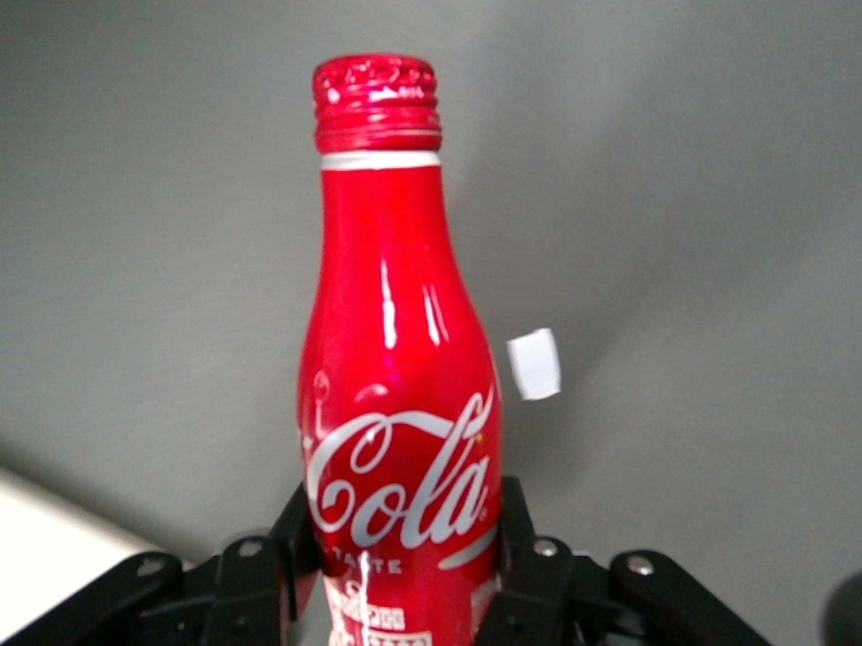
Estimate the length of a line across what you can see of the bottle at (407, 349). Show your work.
Physical size ≈ 4.1 cm
Endpoints: (303, 349), (489, 349)
Size in the image = 489 - 303 = 186 px
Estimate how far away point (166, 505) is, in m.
0.230
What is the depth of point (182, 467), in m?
0.226
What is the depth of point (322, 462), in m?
0.110
